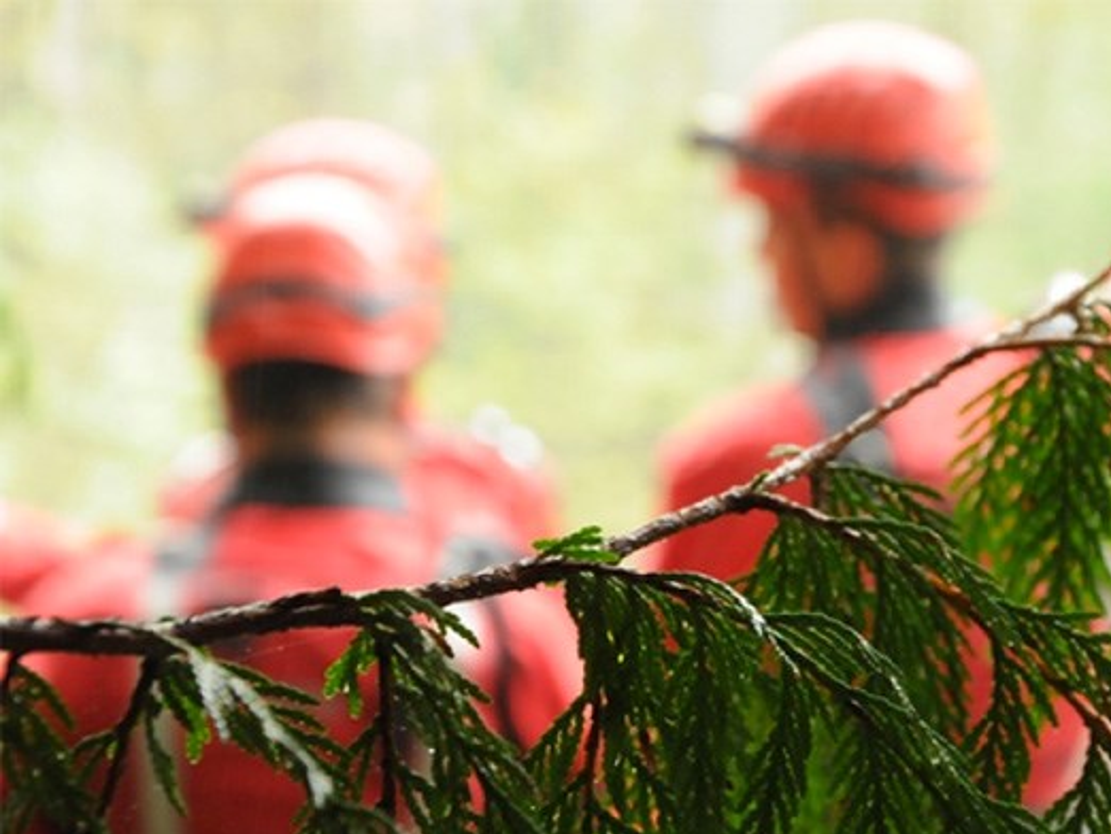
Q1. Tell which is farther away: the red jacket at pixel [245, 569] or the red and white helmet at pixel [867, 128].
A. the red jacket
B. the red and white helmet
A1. B. the red and white helmet

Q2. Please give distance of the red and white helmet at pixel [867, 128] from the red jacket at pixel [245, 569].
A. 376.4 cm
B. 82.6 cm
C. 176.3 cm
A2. B. 82.6 cm

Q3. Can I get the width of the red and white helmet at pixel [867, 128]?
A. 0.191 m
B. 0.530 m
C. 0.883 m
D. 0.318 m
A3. A. 0.191 m

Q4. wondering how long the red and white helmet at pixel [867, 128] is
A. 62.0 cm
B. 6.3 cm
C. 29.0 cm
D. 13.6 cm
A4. C. 29.0 cm

